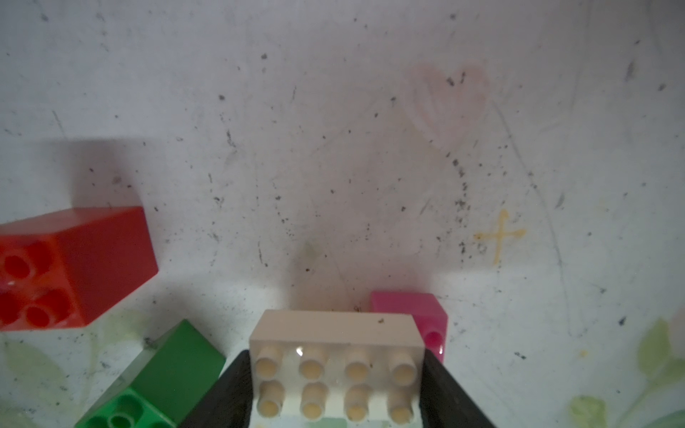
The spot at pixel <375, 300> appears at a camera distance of 12.0 centimeters.
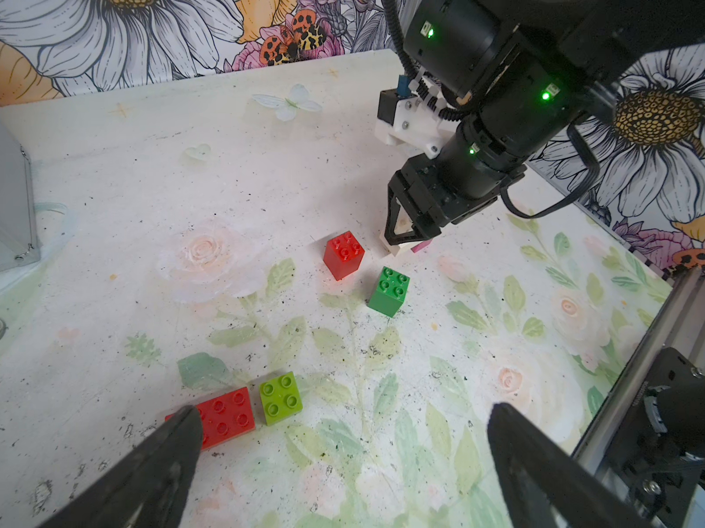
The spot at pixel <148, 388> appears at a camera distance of 25.5 centimeters.
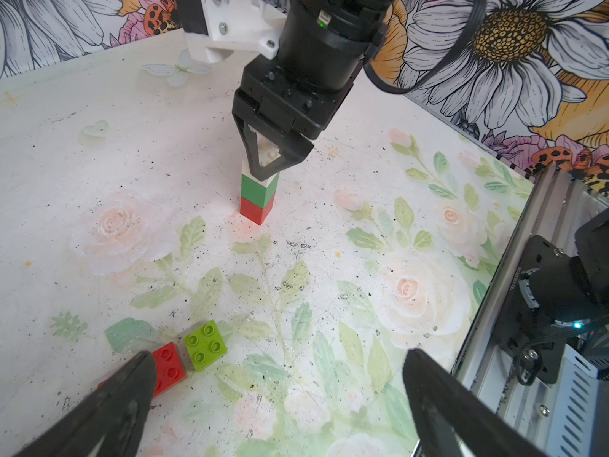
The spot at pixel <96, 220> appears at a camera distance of 28.1 centimeters.
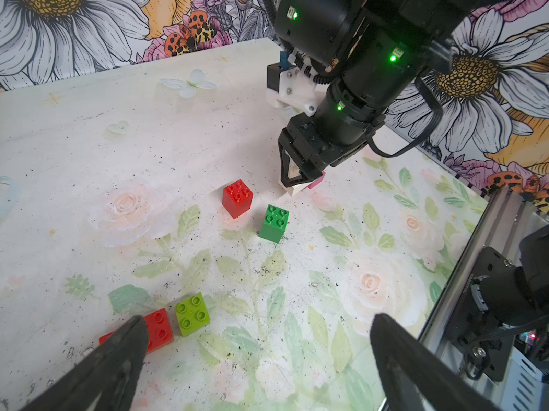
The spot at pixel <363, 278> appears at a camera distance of 33.9 centimeters.
